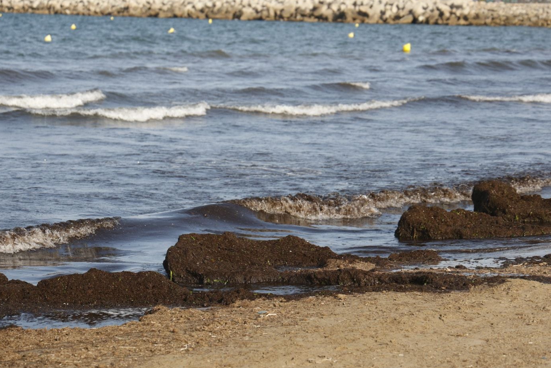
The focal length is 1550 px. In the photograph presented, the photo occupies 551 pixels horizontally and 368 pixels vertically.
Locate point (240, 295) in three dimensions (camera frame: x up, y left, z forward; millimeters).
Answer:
(-782, 249, 10878)

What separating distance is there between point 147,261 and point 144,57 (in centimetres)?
5028

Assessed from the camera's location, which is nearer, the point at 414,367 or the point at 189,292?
the point at 414,367

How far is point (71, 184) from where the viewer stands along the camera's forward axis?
19.5 meters

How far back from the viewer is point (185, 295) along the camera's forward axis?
1104cm

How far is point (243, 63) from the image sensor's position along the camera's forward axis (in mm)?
61615

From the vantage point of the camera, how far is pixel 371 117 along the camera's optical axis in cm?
3568

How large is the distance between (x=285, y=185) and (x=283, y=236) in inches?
172

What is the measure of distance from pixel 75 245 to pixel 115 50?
177 ft

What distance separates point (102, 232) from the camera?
1527 centimetres

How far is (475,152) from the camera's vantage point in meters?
26.0

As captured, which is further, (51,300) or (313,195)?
(313,195)

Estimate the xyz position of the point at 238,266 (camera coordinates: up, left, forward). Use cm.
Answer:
(-67, 29, 1246)

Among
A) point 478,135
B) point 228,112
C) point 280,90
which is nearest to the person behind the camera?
point 478,135

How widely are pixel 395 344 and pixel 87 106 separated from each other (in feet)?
91.1

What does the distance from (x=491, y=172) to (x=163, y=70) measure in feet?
103

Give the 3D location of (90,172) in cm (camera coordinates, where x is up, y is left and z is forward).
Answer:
(16, 254, 2124)

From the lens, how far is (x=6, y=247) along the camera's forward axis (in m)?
14.1

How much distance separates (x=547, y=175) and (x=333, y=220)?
5.63m

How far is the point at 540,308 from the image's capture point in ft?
32.7

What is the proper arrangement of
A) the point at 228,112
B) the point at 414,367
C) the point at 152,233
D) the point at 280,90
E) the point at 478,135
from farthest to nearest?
the point at 280,90 > the point at 228,112 > the point at 478,135 > the point at 152,233 > the point at 414,367

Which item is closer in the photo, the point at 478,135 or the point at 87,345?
the point at 87,345

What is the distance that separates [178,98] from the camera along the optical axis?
39.3m
